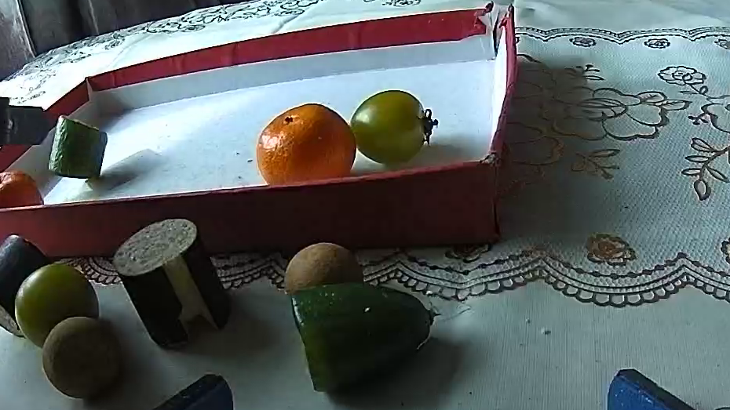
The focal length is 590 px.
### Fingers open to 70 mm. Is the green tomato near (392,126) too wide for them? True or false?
false

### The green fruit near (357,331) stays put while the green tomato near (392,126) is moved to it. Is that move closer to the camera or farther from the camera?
closer

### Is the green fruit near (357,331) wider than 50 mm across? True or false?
false

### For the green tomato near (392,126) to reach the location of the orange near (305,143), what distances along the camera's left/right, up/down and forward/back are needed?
left by 35 mm; down by 10 mm; back by 17 mm

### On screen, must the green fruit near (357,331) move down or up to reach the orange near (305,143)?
up

